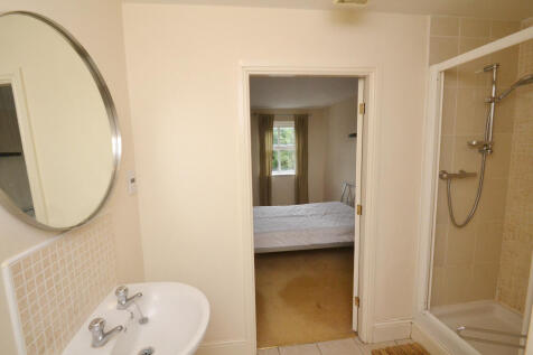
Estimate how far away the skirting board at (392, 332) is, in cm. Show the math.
Endpoints: (372, 333), (411, 328)
Physical size ≈ 30.8 cm
Apparent size = √((411 - 372)² + (333 - 328)²) = 39 px
Focal length ≈ 220 px
Depth = focal length × physical size / apparent size = 220 × 30.8 / 39 = 173.7 cm
